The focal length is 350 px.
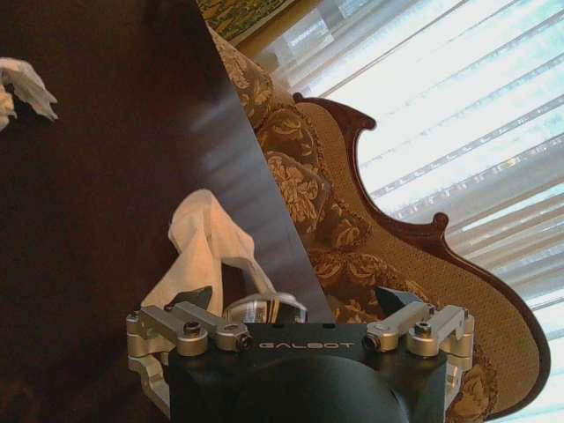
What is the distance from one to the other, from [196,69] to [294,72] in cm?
222.0

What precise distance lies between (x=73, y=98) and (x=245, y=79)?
3.941ft

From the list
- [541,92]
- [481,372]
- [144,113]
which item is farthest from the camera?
[541,92]

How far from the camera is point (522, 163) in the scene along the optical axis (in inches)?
73.71

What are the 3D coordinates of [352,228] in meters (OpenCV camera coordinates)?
(0.307, 0.061, 1.446)

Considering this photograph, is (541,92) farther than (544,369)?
Yes

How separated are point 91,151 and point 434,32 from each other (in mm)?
2371

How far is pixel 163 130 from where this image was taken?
31.8 cm

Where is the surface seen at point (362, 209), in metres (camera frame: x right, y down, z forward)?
(0.381, -0.022, 1.570)

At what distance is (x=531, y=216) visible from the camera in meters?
1.85

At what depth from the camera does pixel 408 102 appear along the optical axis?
2126 millimetres

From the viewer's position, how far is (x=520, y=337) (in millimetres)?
1315

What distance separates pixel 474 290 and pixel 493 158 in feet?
3.02

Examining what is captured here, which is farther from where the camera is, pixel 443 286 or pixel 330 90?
pixel 330 90

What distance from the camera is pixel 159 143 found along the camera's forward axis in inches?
12.07

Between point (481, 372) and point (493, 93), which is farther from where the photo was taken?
point (493, 93)

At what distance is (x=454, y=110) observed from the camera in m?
2.02

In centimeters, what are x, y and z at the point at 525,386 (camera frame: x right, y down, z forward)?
(95.0, 66.5, 131.6)

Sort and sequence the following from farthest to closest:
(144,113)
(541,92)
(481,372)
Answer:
1. (541,92)
2. (481,372)
3. (144,113)

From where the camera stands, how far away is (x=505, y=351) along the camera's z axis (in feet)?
4.32

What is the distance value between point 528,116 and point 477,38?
0.54 meters

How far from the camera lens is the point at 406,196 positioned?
6.975 ft

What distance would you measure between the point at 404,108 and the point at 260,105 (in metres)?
1.10
